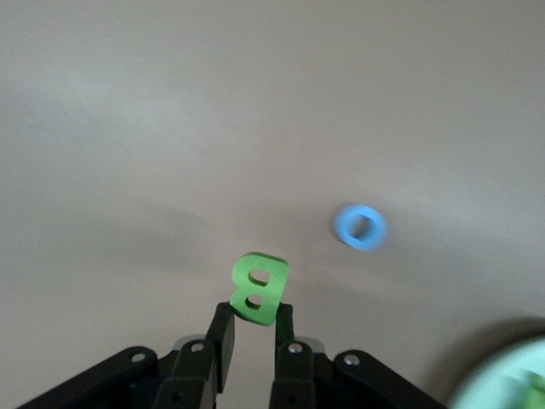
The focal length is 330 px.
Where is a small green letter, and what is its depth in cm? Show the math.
Location: (261, 313)
Edges: (247, 319), (265, 254)
Size in the image = sqrt((265 - 247)**2 + (319 - 254)**2) = 67 px
Physical size ~ 3.2 cm
Distance = focal length * physical size / size in the image = 330 * 3.2 / 67 = 15.8 cm
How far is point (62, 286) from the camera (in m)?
0.244
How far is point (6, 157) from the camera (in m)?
0.233
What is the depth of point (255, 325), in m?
0.252
